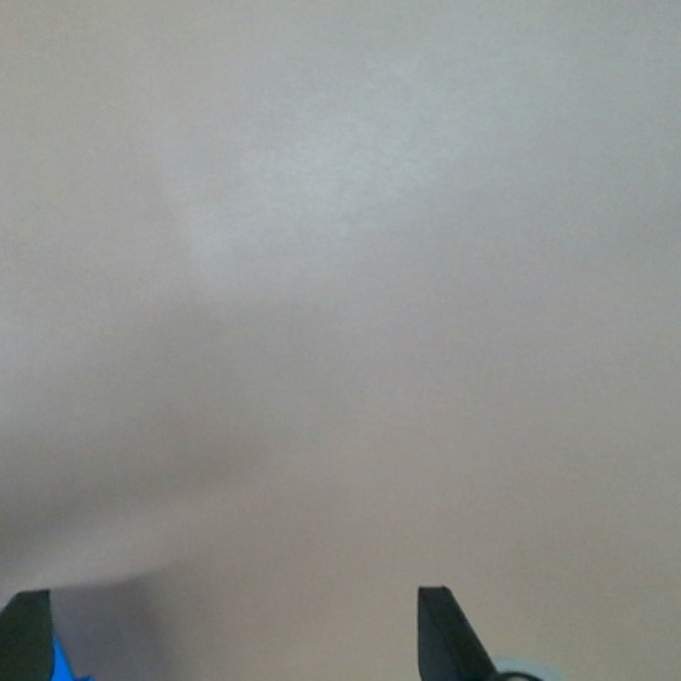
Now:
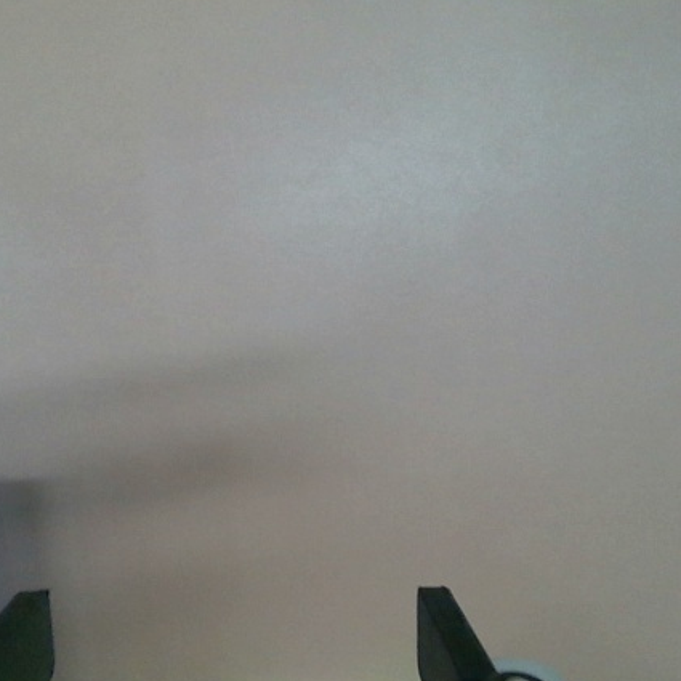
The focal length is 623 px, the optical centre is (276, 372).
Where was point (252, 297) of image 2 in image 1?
[328, 344]
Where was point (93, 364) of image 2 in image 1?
[178, 448]
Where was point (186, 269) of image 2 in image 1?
[255, 331]
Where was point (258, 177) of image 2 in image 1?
[310, 221]
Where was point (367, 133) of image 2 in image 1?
[413, 153]
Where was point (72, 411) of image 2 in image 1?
[166, 499]
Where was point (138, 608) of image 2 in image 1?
[273, 679]
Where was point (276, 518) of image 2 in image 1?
[396, 558]
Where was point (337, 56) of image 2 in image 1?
[367, 81]
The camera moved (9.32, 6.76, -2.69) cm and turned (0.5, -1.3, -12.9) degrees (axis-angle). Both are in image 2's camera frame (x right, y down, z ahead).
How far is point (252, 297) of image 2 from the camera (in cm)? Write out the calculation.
Same point in image 1: (328, 344)
Lens distortion: small
With the camera's turn undone = (328, 344) rotated by (-0.5, 1.3, 12.9) degrees = (346, 363)
Shift in x = 346 − 252 = 94 px
Pixels from centre = 346 − 276 = 70 px
Depth = (focal length × move right − pixels from centre × move ahead) / shift = (623 × 9.32 − 70 × (-2.69)) / 94 = (5806.36 − (-188.3)) / 94 = 5994.66 / 94 = 63.8 cm
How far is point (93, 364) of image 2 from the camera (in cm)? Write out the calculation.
Same point in image 1: (178, 448)
Lens distortion: small
With the camera's turn undone = (178, 448) rotated by (-0.5, 1.3, 12.9) degrees = (177, 431)
Shift in x = 177 − 93 = 84 px
Pixels from centre = 177 − 276 = -99 px
Depth = (focal length × move right − pixels from centre × move ahead) / shift = (623 × 9.32 − (-99) × (-2.69)) / 84 = (5806.36 − 266.31) / 84 = 5540.05 / 84 = 66.0 cm
